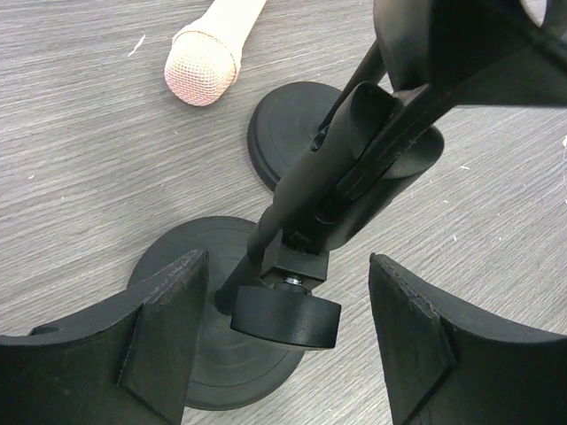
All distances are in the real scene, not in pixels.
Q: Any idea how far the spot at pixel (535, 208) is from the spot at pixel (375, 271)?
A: Best guess: 30.4 centimeters.
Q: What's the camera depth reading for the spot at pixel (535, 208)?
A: The camera is 35.6 centimeters from the spot at pixel (535, 208).
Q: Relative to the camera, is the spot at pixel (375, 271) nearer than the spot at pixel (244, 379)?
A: yes
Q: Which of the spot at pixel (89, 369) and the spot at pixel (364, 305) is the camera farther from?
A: Probably the spot at pixel (364, 305).
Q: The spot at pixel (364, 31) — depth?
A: It's 38.1 centimeters away.
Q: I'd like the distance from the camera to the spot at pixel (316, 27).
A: That's 36.1 centimeters.
